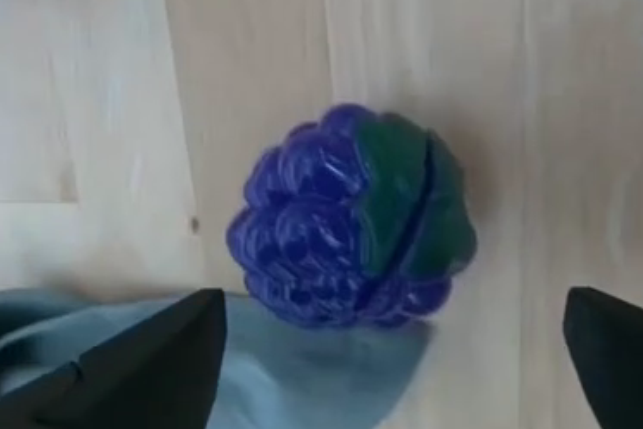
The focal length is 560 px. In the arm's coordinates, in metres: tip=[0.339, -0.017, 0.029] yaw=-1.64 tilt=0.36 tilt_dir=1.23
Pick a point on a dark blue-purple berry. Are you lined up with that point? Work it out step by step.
Dark blue-purple berry: pixel (349, 216)
Spot straight below the gripper: (400, 317)
Gap right in the picture ≈ -0.010 m
Gap up in the picture ≈ 0.021 m
Picture right, in the arm's axes = (cos(yaw), sin(yaw)) = (cos(-1.64), sin(-1.64)) = (-0.069, -0.998)
Picture up, in the arm's axes = (-sin(yaw), cos(yaw)) = (0.998, -0.069)
Move = gap right * picture right + gap up * picture up = -0.010 * (-0.069, -0.998) + 0.021 * (0.998, -0.069) = (0.022, 0.009) m
New position = tip + move = (0.339, -0.017) + (0.022, 0.009) = (0.361, -0.008) m
Length of the move = sqrt(0.022^2 + 0.009^2) = 0.024 m
Lined up (within 0.02 m)? 0.024 >= 0.02, so no
